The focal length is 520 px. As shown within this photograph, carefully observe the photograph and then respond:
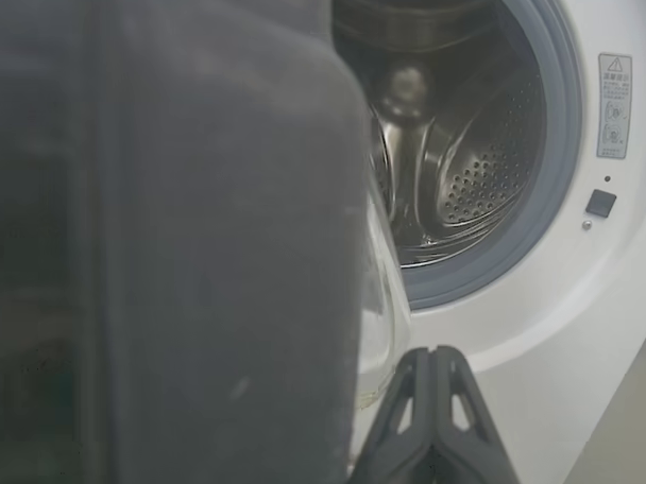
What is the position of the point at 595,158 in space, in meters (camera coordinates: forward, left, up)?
(0.390, -0.216, 0.068)

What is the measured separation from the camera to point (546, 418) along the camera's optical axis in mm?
491

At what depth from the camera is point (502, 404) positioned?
1.614 feet

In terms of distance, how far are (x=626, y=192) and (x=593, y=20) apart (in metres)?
0.138

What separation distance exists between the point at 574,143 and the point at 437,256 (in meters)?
0.159

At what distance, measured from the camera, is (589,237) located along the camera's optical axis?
0.416 m

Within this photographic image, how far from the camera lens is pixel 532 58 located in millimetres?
378

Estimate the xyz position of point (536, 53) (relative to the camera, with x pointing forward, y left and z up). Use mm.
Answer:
(370, -155, 140)

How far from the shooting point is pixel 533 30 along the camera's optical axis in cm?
36.1

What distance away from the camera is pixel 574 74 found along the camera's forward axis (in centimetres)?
36.7

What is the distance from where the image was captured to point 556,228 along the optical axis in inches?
16.60

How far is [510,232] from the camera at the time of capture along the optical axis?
0.430m

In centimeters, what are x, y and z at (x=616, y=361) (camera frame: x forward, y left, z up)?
(44.6, -27.3, -11.3)

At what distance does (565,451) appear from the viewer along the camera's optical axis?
1.656ft
